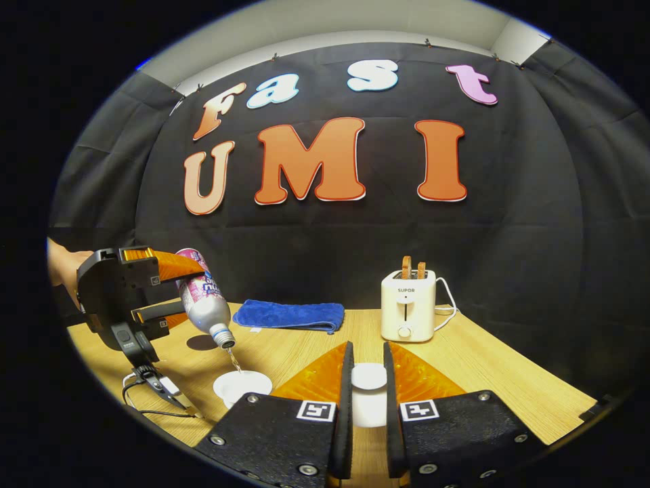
Prompt: distance camera the open teacup @ (x=242, y=388)
[millimeters] Answer in JSON.
Response: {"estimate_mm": 276}

Prompt: Looking at this photo, what's the depth of the spot at (x=252, y=386)? [millimeters] Answer in JSON.
Response: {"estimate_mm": 284}

Prompt: depth of the spot at (x=550, y=238)
[millimeters] Answer in JSON.
Response: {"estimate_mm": 363}

Prompt: What's the distance from my viewpoint to the spot at (x=483, y=213)? [millimeters] Answer in JSON.
Response: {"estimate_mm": 512}

Prompt: Find the depth of the spot at (x=285, y=404). [millimeters] Answer in JSON.
Response: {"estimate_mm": 66}

